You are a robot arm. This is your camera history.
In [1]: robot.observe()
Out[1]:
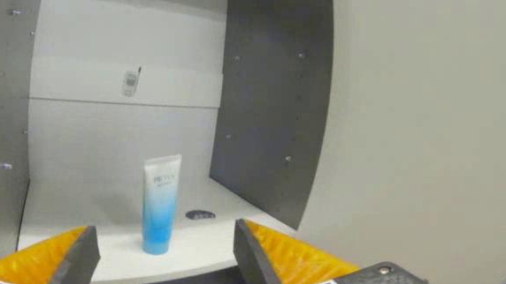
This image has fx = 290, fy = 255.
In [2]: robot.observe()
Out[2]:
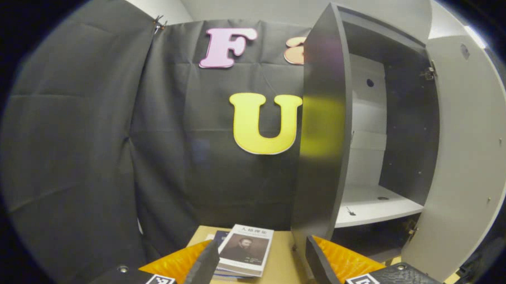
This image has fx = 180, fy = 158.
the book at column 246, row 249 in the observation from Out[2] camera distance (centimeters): 50.2
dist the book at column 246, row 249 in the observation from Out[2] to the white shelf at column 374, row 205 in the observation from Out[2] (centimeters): 45.8
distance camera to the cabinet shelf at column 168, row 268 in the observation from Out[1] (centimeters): 27.8
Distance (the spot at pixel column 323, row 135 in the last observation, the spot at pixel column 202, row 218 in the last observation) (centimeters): 74.6
